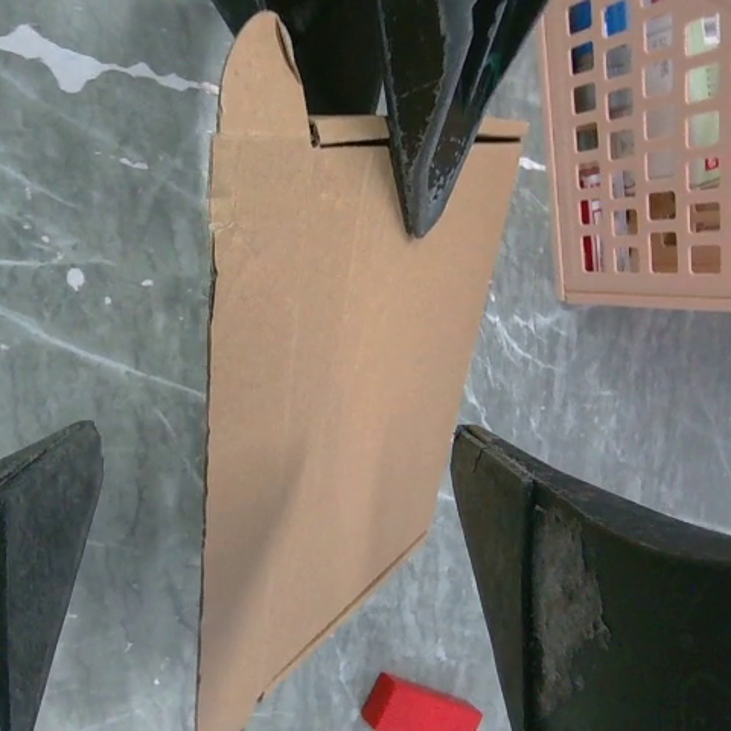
(1) Would the gripper still be short of the orange organiser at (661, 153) after advancing 0.09 m in the direction it points?
Solution: yes
(2) how far sideways is the orange organiser from the tool tip
Measure in m.
Solution: right by 0.185
(3) State whether the red block appears left or right of the gripper.
Solution: right
